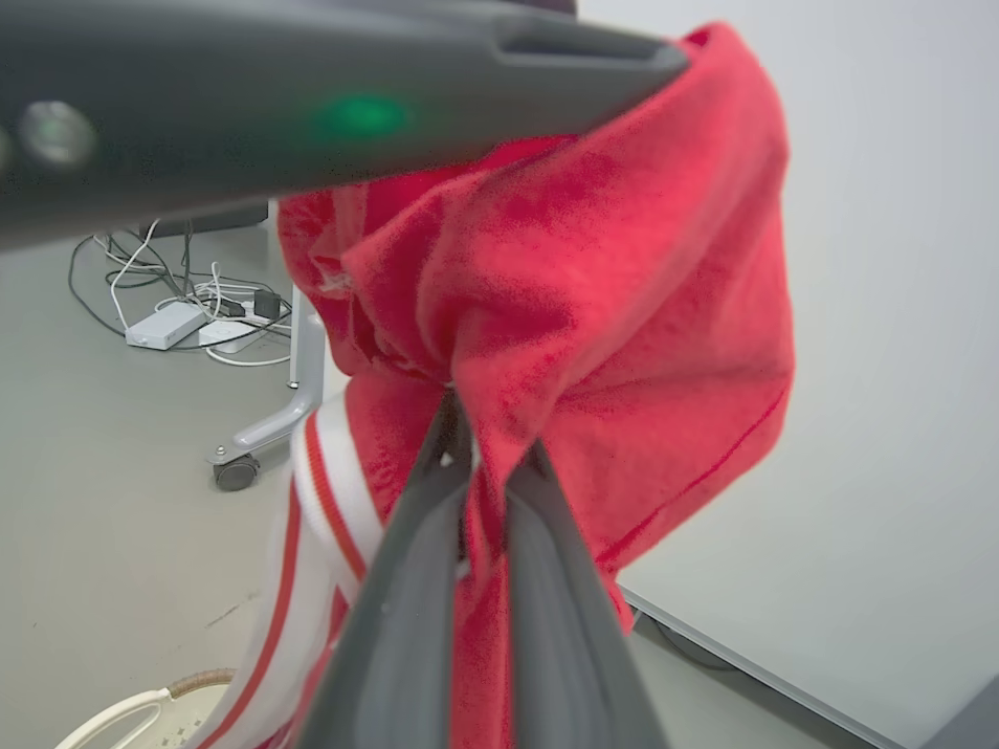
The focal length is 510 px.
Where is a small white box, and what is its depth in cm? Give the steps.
Pixel: (177, 321)
Edge pixels: (136, 345), (200, 308)
Size in pixels = sqrt((200 - 136)**2 + (345 - 308)**2) = 74 px
Physical size ~ 17.4 cm
Depth = focal length * physical size / size in pixels = 510 * 17.4 / 74 = 119.9 cm
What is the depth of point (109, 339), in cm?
110.7
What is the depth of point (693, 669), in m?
0.69
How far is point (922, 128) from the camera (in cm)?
39.8
